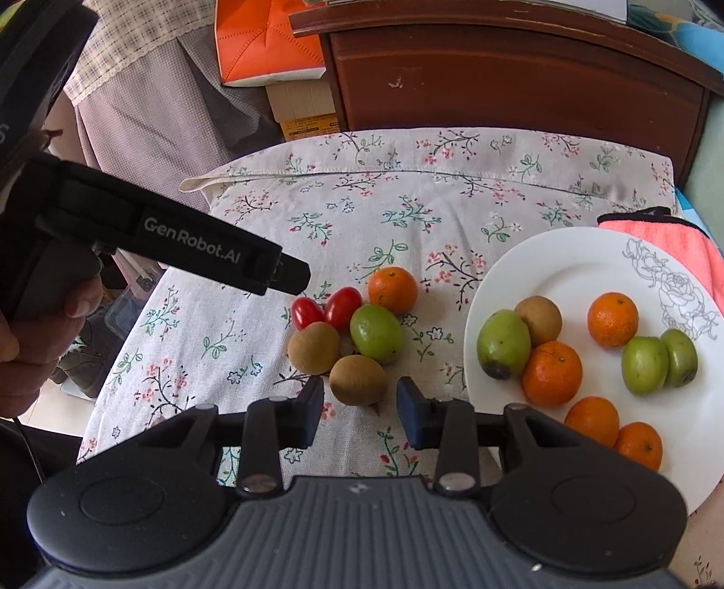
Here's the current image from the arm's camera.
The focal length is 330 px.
Depth estimate for the tomatoes near (345, 308), please.
approx. 20.1 centimeters
What is the direct line distance between point (121, 317) and the white plate near (584, 254)?
approx. 81.3 centimeters
The floral cloth near (407, 190) farther than the white plate near (584, 254) by?
approx. 9.8 centimeters
Give me the depth of point (121, 317).
approx. 62.5 centimeters
How far are the tomatoes near (345, 308) and point (351, 154) from each other?
approx. 19.9 centimeters
